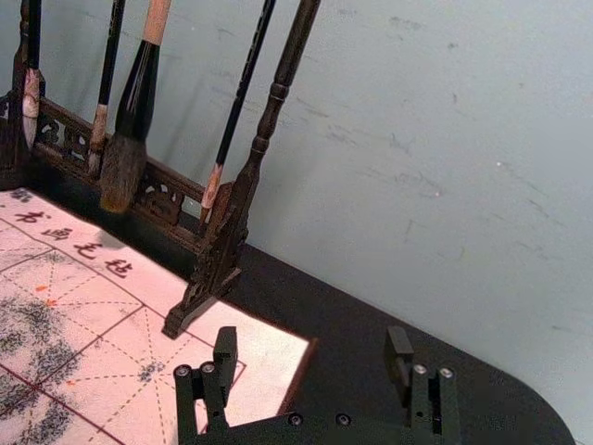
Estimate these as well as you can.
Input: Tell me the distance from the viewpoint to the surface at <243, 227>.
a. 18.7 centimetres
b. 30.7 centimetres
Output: b. 30.7 centimetres
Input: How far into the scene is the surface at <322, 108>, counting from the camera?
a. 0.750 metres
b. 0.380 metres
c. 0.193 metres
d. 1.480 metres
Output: b. 0.380 metres
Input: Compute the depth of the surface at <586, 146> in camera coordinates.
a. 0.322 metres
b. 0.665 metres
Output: a. 0.322 metres
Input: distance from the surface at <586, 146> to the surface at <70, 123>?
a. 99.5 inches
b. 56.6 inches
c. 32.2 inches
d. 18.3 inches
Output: d. 18.3 inches
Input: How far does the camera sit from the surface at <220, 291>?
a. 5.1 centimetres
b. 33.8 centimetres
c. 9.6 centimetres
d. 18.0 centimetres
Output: b. 33.8 centimetres
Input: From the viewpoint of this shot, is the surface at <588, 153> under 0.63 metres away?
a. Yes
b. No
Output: a. Yes
